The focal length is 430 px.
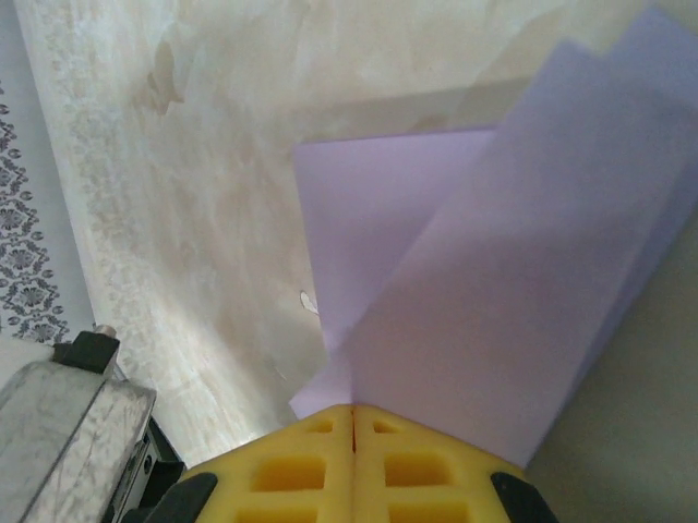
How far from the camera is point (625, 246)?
58 millimetres

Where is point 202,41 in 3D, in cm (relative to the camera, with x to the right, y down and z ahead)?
(-5.2, -7.9, 14.9)

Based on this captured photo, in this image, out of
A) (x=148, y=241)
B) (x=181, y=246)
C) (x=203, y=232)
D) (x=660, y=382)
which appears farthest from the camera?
(x=148, y=241)

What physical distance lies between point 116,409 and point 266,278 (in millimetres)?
81

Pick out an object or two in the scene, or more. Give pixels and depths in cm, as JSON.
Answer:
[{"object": "metal block", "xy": [64, 409], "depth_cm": 7.1}, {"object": "paper", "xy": [491, 306], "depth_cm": 6.9}]

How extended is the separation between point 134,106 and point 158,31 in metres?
0.064

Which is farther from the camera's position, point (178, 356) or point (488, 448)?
point (178, 356)

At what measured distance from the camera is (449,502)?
0.058 meters

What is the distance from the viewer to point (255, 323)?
6.69 inches

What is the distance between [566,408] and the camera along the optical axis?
7.3cm

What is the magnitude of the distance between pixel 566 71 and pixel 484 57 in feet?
0.048

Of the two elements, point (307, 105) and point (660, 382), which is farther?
point (307, 105)

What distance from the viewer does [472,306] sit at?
0.232 feet

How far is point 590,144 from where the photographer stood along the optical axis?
5.7 centimetres

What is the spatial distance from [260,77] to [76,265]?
0.662m

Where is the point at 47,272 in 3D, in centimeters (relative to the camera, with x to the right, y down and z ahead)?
(-45.1, 1.0, 63.5)

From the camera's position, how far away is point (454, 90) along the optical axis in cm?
7.6

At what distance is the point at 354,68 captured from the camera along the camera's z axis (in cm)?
9.4
